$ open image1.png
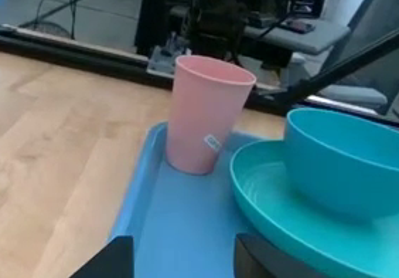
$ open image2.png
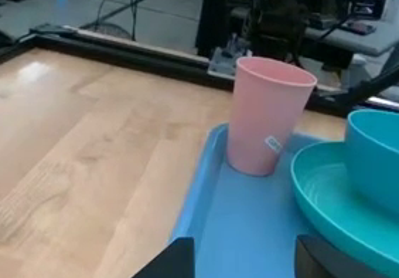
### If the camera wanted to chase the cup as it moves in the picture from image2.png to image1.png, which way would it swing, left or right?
left

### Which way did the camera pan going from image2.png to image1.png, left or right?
right

